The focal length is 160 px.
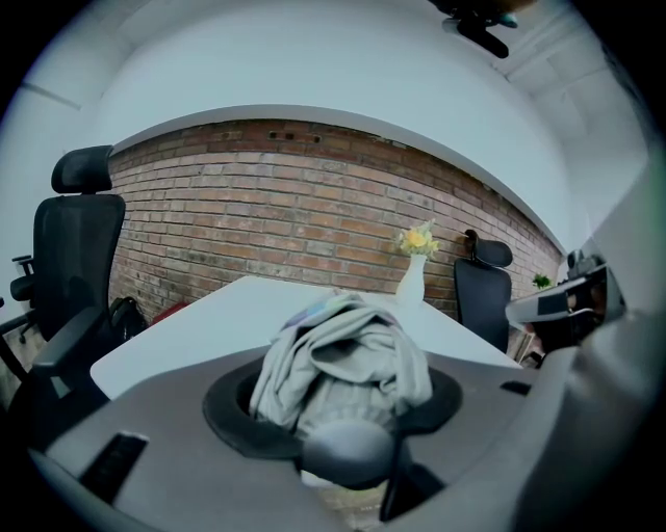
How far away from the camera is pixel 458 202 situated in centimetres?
65.9

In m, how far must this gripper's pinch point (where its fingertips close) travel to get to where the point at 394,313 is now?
0.447

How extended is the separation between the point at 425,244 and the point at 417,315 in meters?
0.249

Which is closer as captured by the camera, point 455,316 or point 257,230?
point 257,230

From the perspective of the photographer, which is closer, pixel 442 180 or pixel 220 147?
pixel 220 147

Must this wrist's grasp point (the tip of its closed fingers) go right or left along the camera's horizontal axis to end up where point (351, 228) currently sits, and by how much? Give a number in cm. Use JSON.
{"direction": "right", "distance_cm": 6.9}

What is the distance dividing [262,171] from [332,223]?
1.237 feet

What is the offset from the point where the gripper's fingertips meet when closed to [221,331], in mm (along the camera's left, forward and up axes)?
(226, 146, -77)

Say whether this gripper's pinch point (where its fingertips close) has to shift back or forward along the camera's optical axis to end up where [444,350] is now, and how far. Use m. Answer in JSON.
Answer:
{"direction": "forward", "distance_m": 0.188}

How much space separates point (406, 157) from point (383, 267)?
0.531 metres

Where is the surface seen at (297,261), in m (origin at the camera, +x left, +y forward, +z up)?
(0.149, 0.645, 0.017)

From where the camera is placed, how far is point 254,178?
1.902 ft

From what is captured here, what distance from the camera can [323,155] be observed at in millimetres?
586

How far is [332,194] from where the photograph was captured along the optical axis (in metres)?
0.616

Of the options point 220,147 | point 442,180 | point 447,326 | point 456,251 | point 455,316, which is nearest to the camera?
point 447,326

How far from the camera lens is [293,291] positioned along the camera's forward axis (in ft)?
1.828

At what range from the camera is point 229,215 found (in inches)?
23.43

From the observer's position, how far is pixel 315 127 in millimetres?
561

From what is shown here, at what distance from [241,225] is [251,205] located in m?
0.097

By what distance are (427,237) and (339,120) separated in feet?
1.852

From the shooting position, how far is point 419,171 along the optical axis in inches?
24.52

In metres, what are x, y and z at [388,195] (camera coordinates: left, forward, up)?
(-0.243, 0.632, 0.304)

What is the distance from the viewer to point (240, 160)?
1.841 feet

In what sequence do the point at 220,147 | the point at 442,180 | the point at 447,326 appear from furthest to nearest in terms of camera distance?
the point at 442,180
the point at 220,147
the point at 447,326

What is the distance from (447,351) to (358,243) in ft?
1.618

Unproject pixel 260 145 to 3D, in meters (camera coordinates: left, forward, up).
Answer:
(0.317, 0.558, 0.527)
